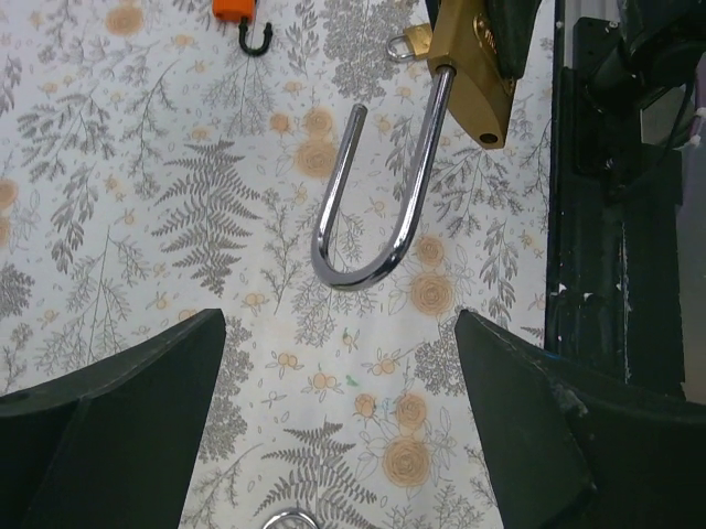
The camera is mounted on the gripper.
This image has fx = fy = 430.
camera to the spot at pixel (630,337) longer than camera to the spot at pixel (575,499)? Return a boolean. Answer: True
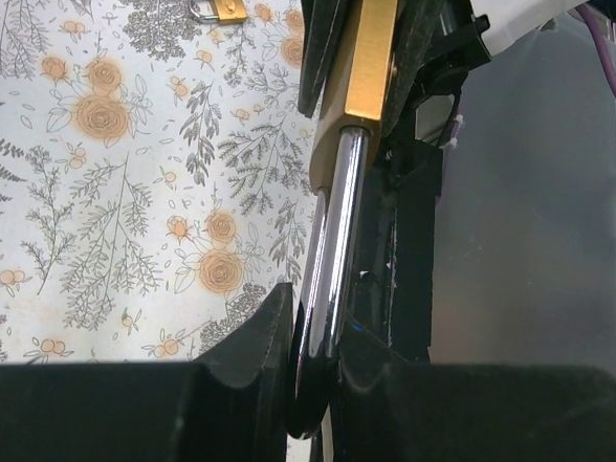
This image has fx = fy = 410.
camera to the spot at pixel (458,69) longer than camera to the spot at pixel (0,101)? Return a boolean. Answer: True
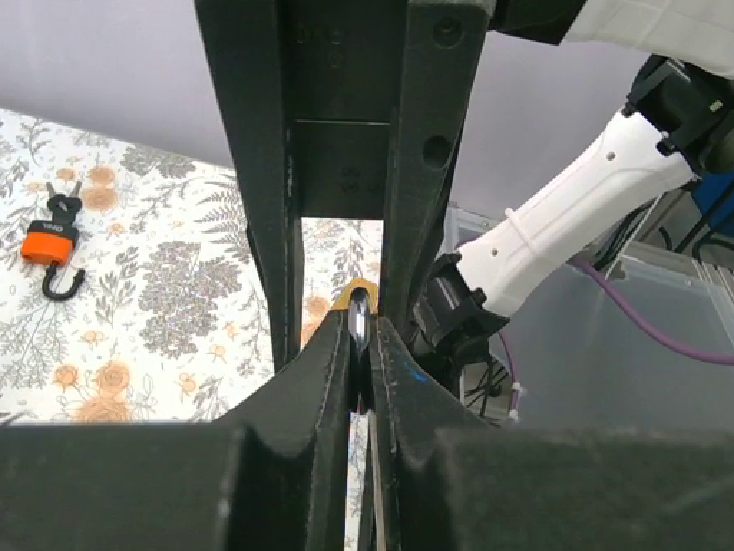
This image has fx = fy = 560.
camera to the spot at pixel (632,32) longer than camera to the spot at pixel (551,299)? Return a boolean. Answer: False
